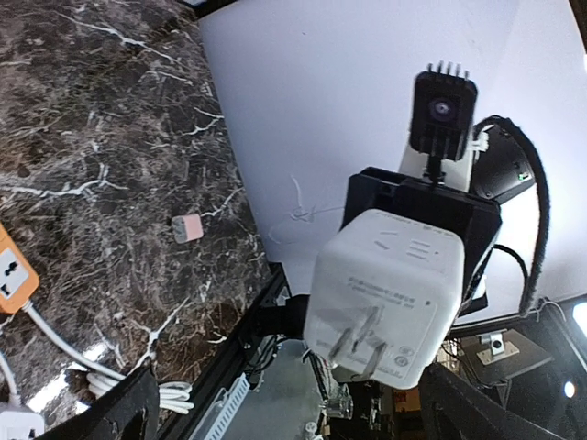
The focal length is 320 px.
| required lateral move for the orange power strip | left |
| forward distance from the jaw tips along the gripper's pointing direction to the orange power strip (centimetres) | 10.5 |
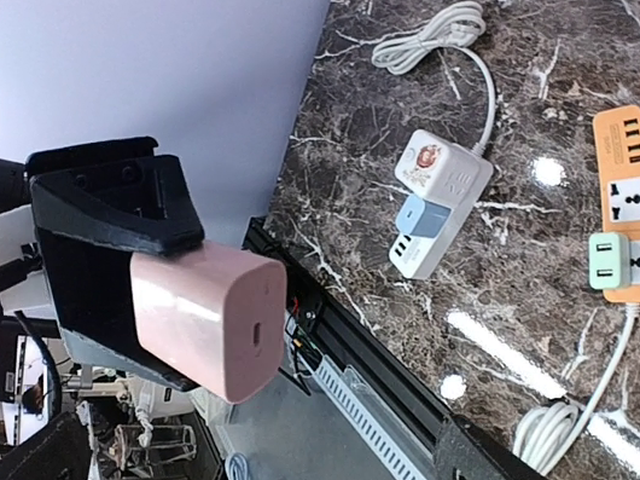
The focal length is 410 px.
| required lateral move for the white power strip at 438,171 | right |
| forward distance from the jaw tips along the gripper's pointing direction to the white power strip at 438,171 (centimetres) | 28.3 |
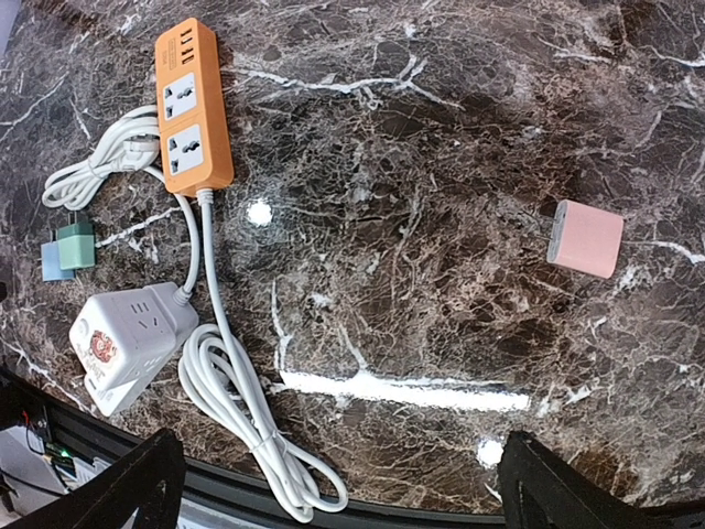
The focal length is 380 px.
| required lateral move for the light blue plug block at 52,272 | left |
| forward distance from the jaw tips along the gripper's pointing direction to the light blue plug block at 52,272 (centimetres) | 23.0 |
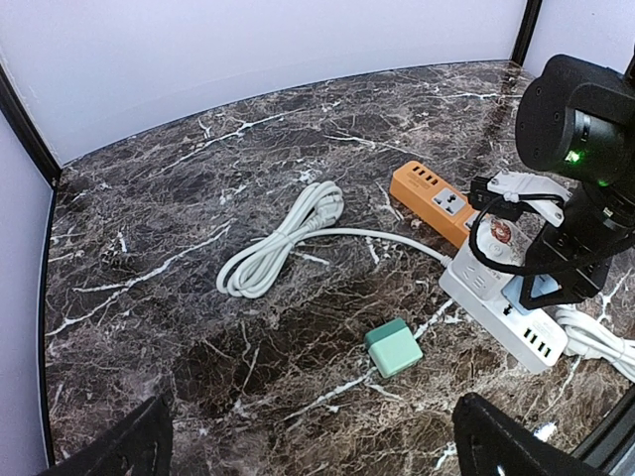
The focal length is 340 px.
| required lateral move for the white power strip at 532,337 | right |
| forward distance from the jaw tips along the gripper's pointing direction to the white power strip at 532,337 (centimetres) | 15.7 |
